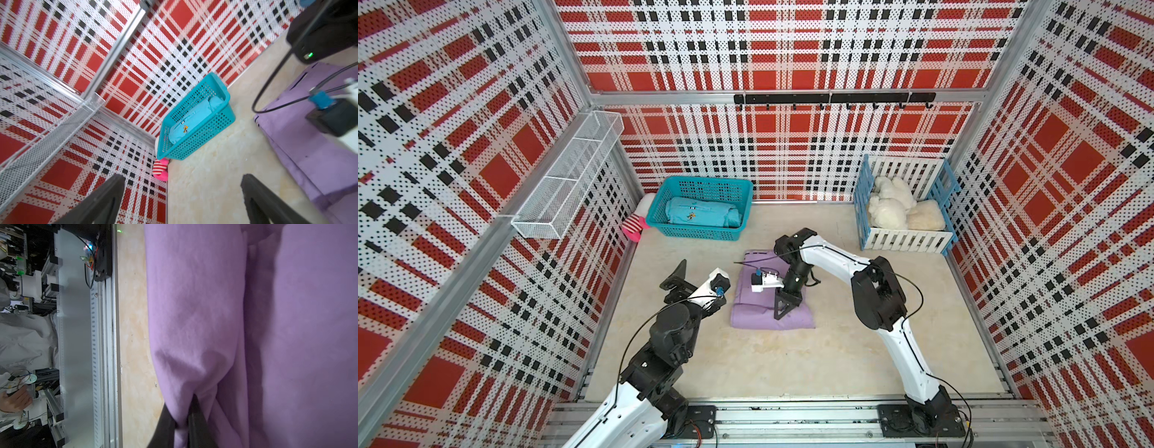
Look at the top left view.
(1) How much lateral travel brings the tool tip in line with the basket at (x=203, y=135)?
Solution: Looks like 8.2 centimetres to the right.
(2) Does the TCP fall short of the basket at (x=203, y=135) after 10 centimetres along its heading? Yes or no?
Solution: Yes.
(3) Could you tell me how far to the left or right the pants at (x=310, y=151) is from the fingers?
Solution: Probably 24.4 centimetres to the right.
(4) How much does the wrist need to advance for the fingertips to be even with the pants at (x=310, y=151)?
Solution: 11.6 centimetres from the fingertips.
